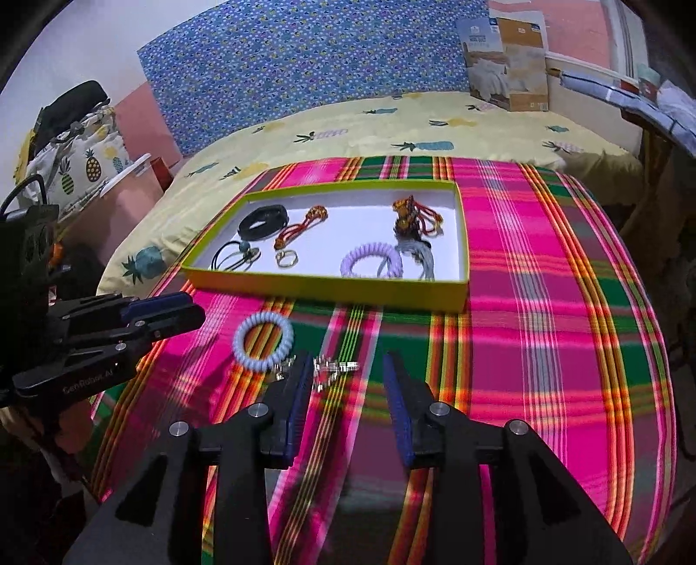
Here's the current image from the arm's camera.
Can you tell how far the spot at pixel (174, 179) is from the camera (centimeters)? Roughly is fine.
~101 cm.
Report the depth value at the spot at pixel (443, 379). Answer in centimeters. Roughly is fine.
~16 cm.
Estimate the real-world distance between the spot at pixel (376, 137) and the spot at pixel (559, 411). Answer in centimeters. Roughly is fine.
~82 cm.
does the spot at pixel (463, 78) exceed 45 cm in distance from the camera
Yep.
